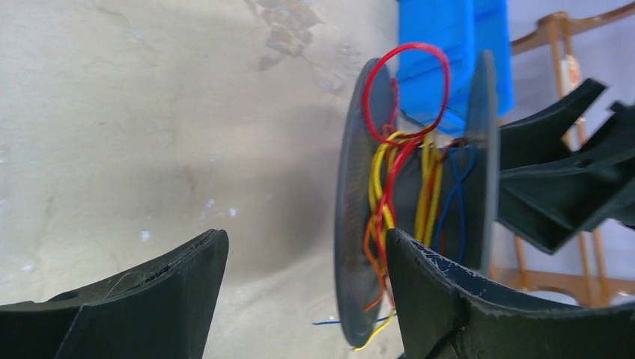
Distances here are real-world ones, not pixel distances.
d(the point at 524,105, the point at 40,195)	768mm.
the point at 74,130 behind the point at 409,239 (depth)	84mm.
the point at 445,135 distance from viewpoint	564mm.
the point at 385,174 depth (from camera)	200mm.
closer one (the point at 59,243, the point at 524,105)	The point at 59,243.
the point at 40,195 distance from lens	196mm.
